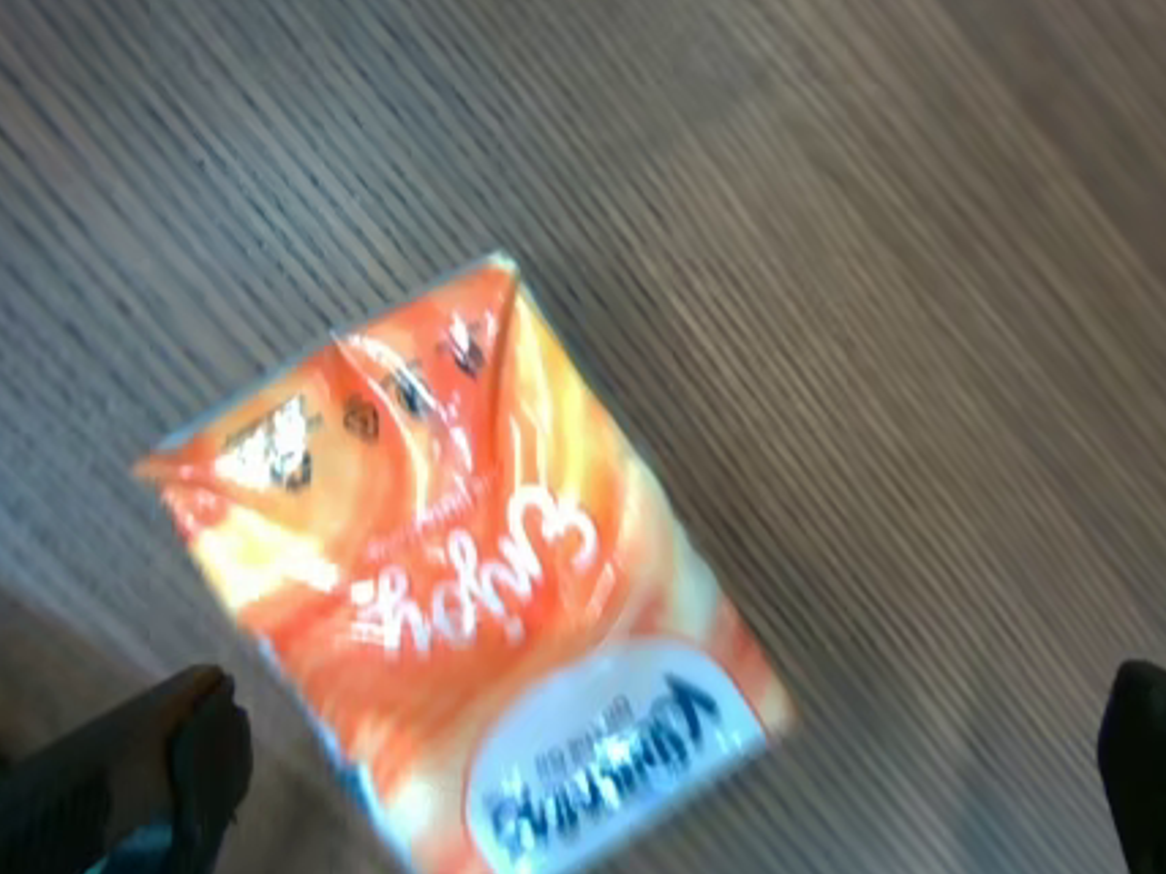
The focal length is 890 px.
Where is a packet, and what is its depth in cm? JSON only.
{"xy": [459, 573], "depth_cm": 10.7}
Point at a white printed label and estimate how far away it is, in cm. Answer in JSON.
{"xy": [622, 736], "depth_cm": 10.7}
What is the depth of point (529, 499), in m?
0.109
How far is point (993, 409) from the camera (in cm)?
15.0
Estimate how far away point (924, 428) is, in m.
0.148
